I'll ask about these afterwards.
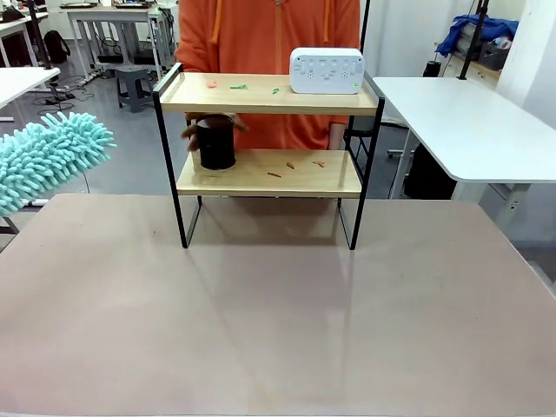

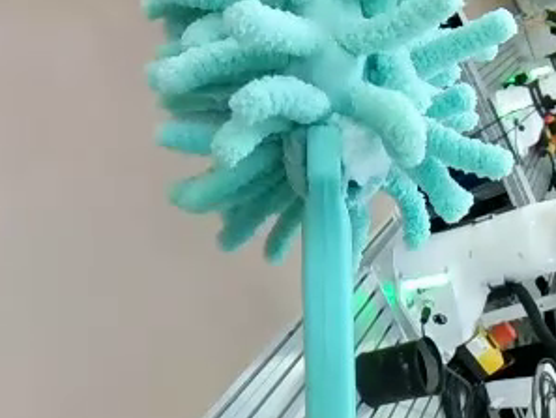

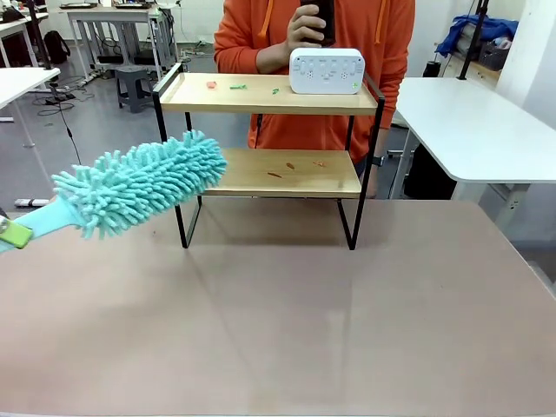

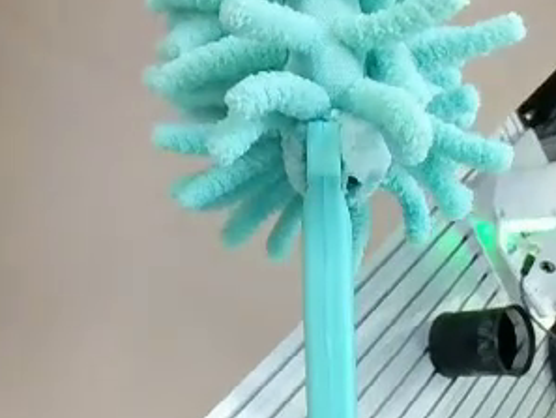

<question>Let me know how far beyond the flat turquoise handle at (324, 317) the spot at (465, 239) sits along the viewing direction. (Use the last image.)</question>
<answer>Roughly 28.8 in farther from the camera.</answer>
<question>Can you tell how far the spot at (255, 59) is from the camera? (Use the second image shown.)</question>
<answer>Looks like 5.0 in.</answer>
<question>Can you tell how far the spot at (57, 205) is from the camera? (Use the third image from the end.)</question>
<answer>The depth is 17.0 in.</answer>
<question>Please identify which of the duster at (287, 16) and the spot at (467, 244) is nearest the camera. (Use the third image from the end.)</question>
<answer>It looks like the duster at (287, 16) is nearer.</answer>
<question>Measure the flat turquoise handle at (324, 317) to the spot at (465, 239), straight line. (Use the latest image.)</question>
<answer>30.3 in or so.</answer>
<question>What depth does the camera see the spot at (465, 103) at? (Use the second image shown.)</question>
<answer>I'd say 6.1 in.</answer>
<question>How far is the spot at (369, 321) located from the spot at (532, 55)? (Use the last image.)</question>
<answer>Somewhere around 15.0 in.</answer>
